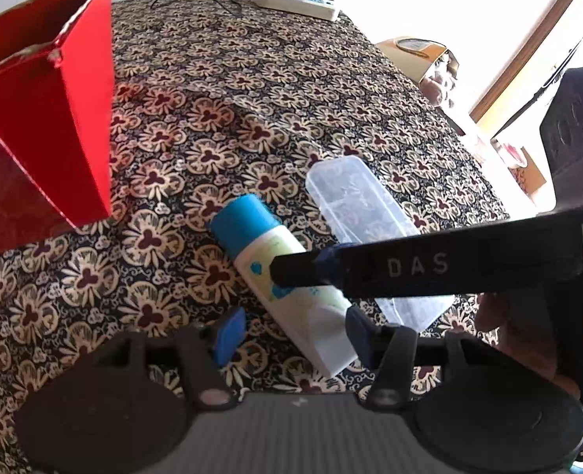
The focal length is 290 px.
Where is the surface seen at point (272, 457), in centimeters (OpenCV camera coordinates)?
(-0.4, 4.0, 4.3)

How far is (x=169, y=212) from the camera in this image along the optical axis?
19.5 cm

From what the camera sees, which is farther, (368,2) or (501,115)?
(501,115)

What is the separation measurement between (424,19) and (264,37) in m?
0.68

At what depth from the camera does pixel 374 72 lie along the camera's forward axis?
0.39 meters

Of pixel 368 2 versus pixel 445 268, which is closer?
pixel 445 268

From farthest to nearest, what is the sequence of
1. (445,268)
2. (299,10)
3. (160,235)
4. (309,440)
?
(299,10), (160,235), (445,268), (309,440)

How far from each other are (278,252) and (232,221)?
35 mm

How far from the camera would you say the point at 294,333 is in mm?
157

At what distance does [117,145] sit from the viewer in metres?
0.21

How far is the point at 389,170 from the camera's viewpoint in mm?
278

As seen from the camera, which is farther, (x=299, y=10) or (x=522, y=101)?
(x=522, y=101)

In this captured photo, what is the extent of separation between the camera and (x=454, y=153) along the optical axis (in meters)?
0.34

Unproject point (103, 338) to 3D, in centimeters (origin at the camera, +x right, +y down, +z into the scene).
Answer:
(-11.3, 6.0, 14.0)

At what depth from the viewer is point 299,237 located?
212 millimetres

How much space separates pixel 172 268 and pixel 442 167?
0.31 meters

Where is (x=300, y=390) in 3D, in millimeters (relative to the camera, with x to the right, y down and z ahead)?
(5, 93, 160)

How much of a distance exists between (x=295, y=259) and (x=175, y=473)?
0.12 meters

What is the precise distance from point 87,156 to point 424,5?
971mm

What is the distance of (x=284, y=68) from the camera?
32.5cm

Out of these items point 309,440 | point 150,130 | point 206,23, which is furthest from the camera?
point 206,23

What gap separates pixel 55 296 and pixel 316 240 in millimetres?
190

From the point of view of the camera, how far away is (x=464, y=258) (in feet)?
0.24
